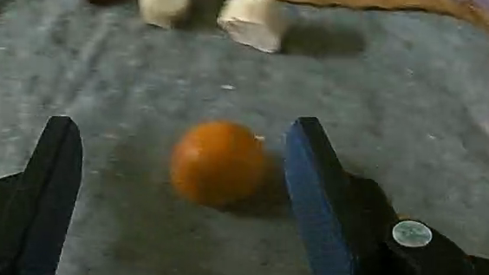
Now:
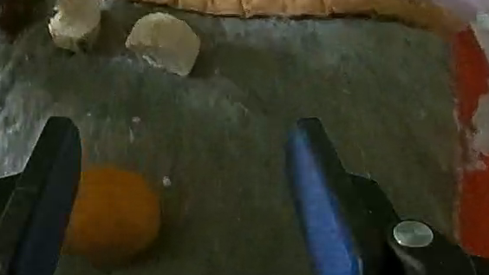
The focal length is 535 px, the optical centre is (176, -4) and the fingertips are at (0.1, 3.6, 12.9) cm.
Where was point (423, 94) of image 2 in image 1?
[473, 77]
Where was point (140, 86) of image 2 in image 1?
[228, 59]
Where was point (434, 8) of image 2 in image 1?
[478, 9]
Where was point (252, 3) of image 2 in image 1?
out of view
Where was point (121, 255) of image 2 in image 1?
[232, 199]
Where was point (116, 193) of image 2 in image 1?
[236, 141]
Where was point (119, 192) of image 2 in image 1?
[238, 141]
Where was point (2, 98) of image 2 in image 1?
[93, 65]
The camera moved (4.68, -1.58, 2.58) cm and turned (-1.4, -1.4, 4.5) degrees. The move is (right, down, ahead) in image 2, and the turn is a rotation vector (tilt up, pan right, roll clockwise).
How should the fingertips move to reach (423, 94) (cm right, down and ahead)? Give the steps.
Match in image 1: (473, 77)
Lens distortion: too large to triangulate
Depth: about 17.5 cm
Right of the camera: about 8.9 cm
Down from the camera: about 3.5 cm
Offset = (right, down, depth) - fingertips = (8.9, 3.5, 17.5) - (0.1, 3.6, 12.9) = (8.8, -0.1, 4.6) cm
Between the fingers? no
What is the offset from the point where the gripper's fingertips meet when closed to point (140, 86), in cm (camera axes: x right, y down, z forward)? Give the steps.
Match in image 1: (228, 59)
Lens distortion: small
Corrected for the turn = (228, 59) rotated by (1.4, 1.4, -4.5) degrees = (245, 41)
Shift in x = 245 - 140 = 105 px
Pixels from centre = 245 - 176 = 69 px
Depth = (focal length * move right - pixels from centre * move ahead) / shift = (535 * 4.68 - 69 * 2.58) / 105 = (2503.8 - 178.02) / 105 = 2325.78 / 105 = 22.2 cm
Right of the camera = (x - centre x) * depth / focal length = (140 - 176) * 22.2 / 535 = -1.5 cm
Down from the camera = (y - centre y) * depth / focal length = (86 - (-4)) * 22.2 / 535 = 3.7 cm
Offset = (right, down, depth) - fingertips = (-1.5, 3.7, 22.2) - (0.1, 3.6, 12.9) = (-1.6, 0.1, 9.3) cm
Between the fingers? no
